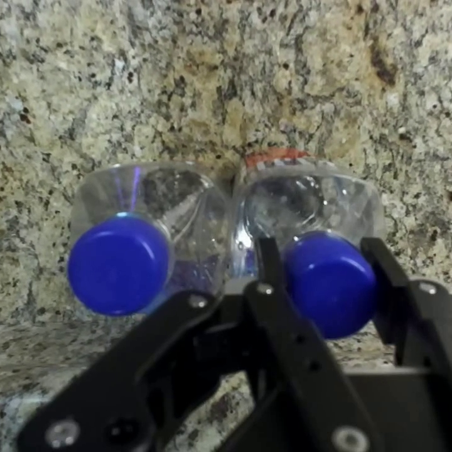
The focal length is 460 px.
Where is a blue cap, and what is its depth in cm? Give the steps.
Position in the image: (118, 264)
Edge pixels: (111, 315), (124, 216)
Span in the image = sqrt((124 - 111)^2 + (315 - 216)^2) = 100 px
Actual span: about 3.2 cm
Depth = focal length * actual span / span in the image = 460 * 3.2 / 100 = 14.7 cm
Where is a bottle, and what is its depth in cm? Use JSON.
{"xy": [129, 225], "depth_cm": 14.6}
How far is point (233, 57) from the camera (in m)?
0.303
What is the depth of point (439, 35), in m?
0.301
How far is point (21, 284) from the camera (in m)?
0.328
